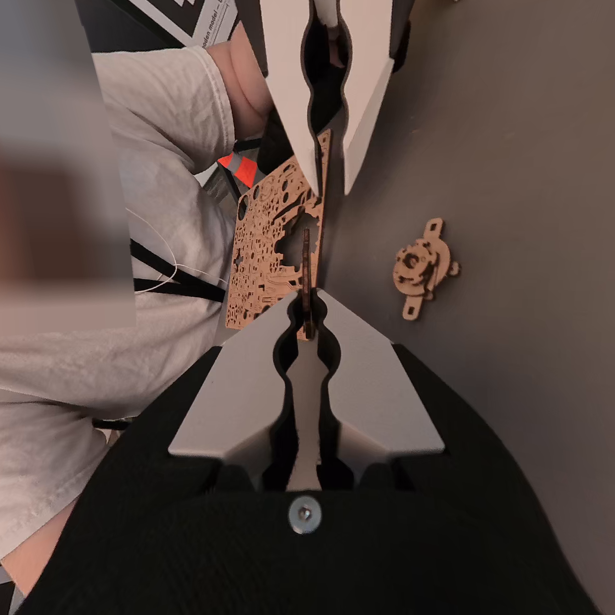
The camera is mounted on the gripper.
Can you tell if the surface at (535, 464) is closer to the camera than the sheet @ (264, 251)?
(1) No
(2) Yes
2

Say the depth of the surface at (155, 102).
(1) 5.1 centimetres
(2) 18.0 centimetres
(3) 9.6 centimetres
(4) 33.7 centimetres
4

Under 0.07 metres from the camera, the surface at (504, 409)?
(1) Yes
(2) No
2

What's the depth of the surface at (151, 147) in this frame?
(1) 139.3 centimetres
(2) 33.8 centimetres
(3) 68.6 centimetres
2

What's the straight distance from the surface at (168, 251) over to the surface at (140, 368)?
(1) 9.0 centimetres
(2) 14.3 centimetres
2

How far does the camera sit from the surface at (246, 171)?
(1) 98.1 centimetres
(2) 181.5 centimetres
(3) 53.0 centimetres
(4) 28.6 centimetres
2

